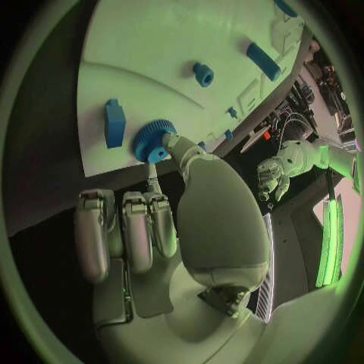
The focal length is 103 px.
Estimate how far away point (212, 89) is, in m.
0.100
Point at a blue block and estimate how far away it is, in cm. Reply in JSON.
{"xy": [114, 124], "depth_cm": 5.4}
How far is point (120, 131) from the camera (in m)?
0.061
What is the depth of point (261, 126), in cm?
112.7
